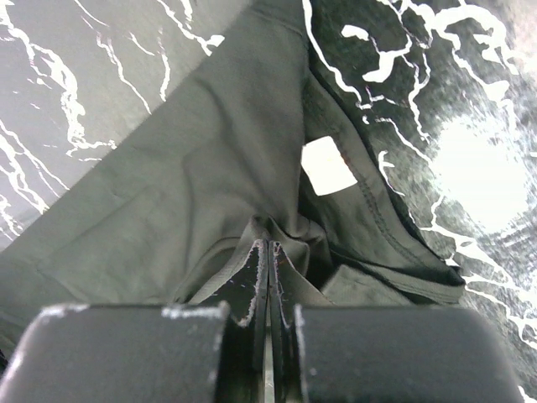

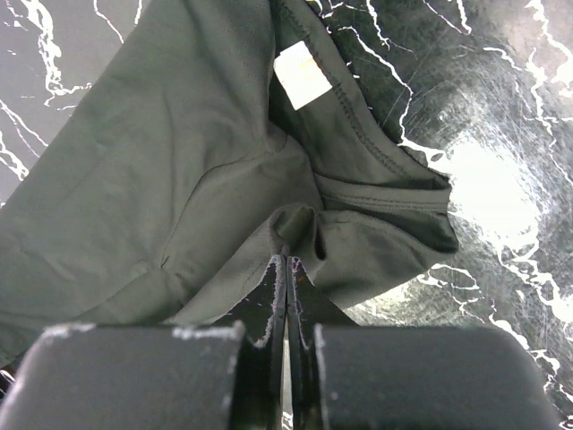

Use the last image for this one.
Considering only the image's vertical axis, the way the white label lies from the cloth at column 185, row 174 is up.
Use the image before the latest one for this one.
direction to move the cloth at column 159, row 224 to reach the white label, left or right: right
